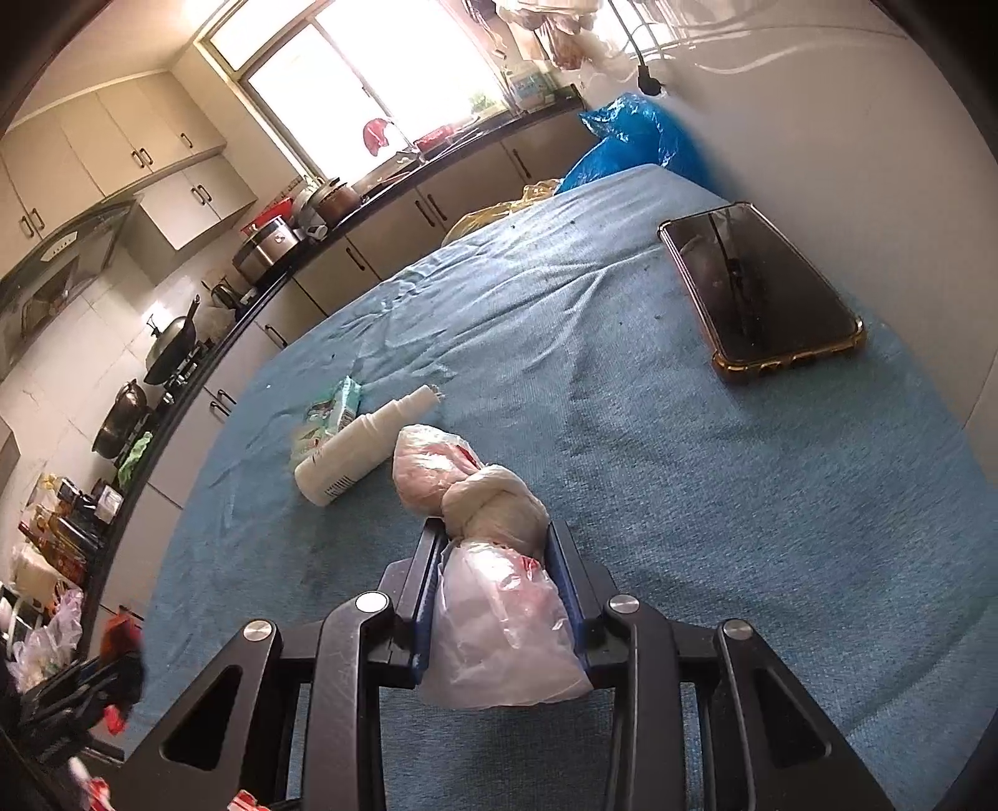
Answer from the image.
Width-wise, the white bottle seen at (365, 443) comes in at 30 millimeters.
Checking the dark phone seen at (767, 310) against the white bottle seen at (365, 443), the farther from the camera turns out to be the white bottle.
